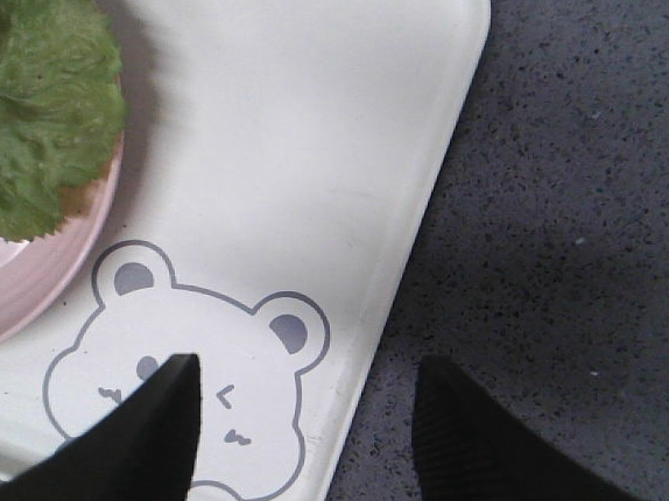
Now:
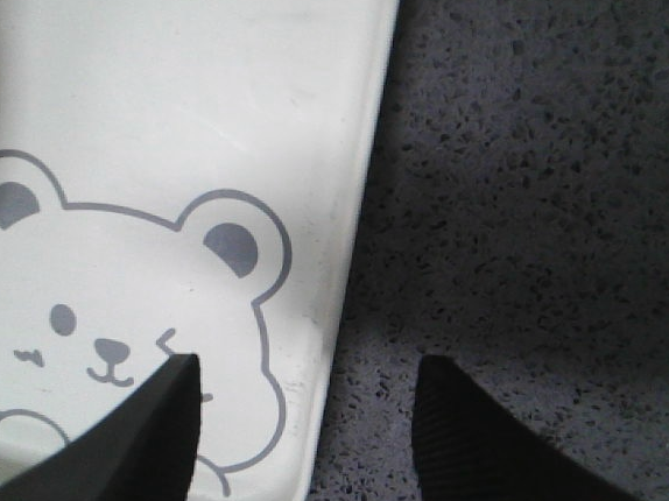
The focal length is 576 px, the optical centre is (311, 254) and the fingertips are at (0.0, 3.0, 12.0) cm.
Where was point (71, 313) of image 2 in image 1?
[155, 364]
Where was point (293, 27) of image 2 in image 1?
[357, 200]
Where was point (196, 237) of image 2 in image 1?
[264, 321]
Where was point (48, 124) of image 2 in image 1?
[177, 229]
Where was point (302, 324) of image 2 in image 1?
[328, 393]
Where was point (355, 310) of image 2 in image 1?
[367, 388]
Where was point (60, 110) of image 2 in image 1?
[188, 221]
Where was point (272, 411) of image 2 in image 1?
[293, 457]
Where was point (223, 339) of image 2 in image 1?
[268, 397]
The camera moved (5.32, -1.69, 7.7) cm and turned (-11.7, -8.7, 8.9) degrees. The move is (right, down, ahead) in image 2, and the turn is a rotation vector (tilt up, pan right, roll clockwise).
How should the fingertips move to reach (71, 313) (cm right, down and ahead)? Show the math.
In image 1: (155, 364)
Lens distortion: small
Corrected for the turn = (155, 364) rotated by (11.7, 8.7, -8.9) degrees = (257, 259)
Disparity in x = 257 - 71 = 186 px
Pixels from centre = 257 - 311 = -54 px
Depth = (focal length * move right - pixels from centre * move ahead) / disparity = (576 * 5.32 - (-54) * 7.7) / 186 = (3064.32 - (-415.8)) / 186 = 3480.12 / 186 = 18.7 cm
Right of the camera = (x - centre x) * depth / focal length = (71 - 311) * 18.7 / 576 = -7.8 cm
Down from the camera = (y - centre y) * depth / focal length = (313 - 254) * 18.7 / 576 = 1.9 cm
From the fingertips = (right, down, depth) - fingertips = (-7.8, 1.9, 18.7) - (0.0, 3.0, 12.0) = (-7.8, -1.1, 6.7) cm
Between the fingers? no
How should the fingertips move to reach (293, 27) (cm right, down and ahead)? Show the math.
In image 1: (357, 200)
Lens distortion: small
Corrected for the turn = (357, 200) rotated by (11.7, 8.7, -8.9) degrees = (432, 61)
Disparity in x = 432 - 293 = 139 px
Pixels from centre = 432 - 311 = 121 px
Depth = (focal length * move right - pixels from centre * move ahead) / disparity = (576 * 5.32 - 121 * 7.7) / 139 = (3064.32 - 931.7) / 139 = 2132.62 / 139 = 15.3 cm
Right of the camera = (x - centre x) * depth / focal length = (293 - 311) * 15.3 / 576 = -0.5 cm
Down from the camera = (y - centre y) * depth / focal length = (27 - 254) * 15.3 / 576 = -6.0 cm
From the fingertips = (right, down, depth) - fingertips = (-0.5, -6.0, 15.3) - (0.0, 3.0, 12.0) = (-0.5, -9.0, 3.3) cm
Between the fingers? no
